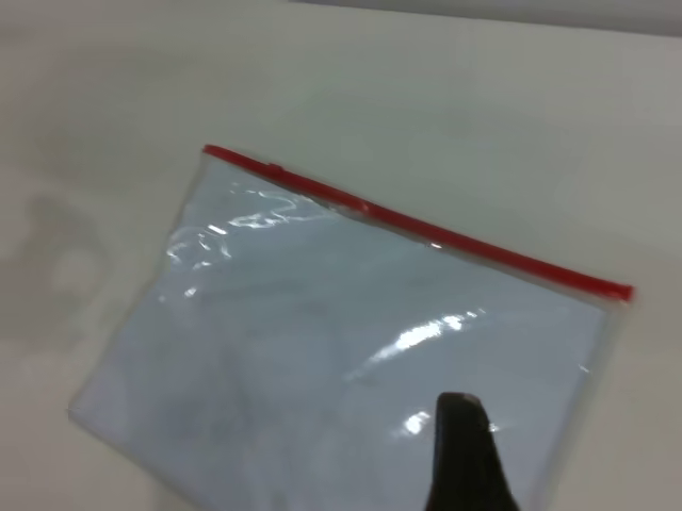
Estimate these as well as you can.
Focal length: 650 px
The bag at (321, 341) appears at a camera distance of 389 mm.
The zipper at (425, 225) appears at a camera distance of 404 mm.
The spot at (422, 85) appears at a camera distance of 453 mm.
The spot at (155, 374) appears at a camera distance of 418 mm.
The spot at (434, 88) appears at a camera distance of 449 mm.
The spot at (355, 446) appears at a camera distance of 355 mm.
